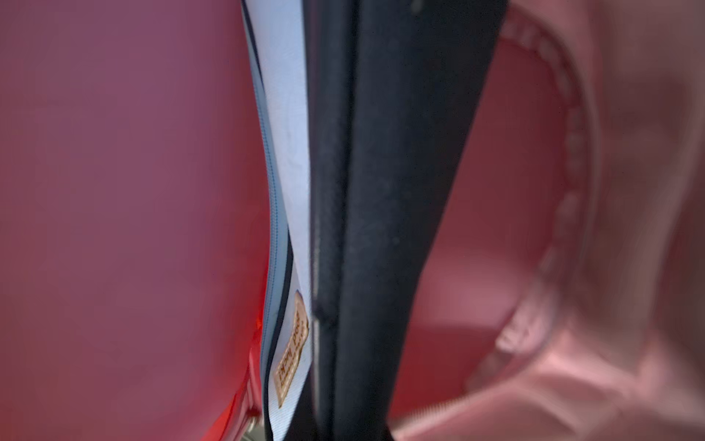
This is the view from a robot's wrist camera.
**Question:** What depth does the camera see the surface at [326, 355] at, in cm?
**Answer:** 5.7

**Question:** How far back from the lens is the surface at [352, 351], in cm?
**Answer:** 5.4

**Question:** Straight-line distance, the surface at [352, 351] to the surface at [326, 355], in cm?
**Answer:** 0.6

